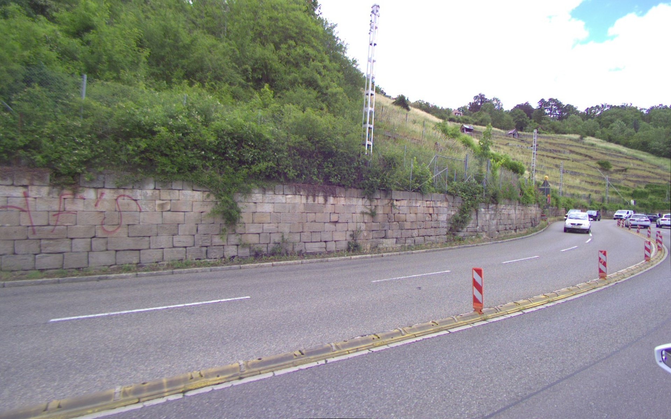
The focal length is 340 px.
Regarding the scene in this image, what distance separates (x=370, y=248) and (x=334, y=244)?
1.41 meters

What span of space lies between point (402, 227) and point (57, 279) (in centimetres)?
1090

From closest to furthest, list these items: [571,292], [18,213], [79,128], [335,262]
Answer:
[571,292]
[18,213]
[79,128]
[335,262]

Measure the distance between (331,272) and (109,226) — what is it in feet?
18.1

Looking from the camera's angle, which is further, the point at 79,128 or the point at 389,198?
the point at 389,198

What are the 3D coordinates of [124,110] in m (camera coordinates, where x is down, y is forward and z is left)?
(-2.44, 8.61, 5.34)

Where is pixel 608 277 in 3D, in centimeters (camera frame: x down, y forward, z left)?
(150, 821, -646)

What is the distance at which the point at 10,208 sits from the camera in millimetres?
7432

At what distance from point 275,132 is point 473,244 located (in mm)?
10258

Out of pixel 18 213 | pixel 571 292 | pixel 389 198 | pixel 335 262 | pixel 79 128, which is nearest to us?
pixel 571 292

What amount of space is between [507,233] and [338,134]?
13538 millimetres

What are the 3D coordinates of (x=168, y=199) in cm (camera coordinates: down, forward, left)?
(-30, 897, 441)

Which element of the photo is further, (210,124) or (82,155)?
(210,124)

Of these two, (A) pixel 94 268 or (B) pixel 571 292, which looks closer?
(B) pixel 571 292

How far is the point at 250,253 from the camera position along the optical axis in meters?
10.1

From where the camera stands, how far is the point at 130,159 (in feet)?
28.4

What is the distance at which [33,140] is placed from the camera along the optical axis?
784 centimetres

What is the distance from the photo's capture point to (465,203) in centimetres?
1770

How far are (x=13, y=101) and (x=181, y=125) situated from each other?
3.34 meters

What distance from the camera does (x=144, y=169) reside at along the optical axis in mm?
8827

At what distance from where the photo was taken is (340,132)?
1189cm

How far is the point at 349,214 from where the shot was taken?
40.1ft

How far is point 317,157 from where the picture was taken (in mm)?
11704
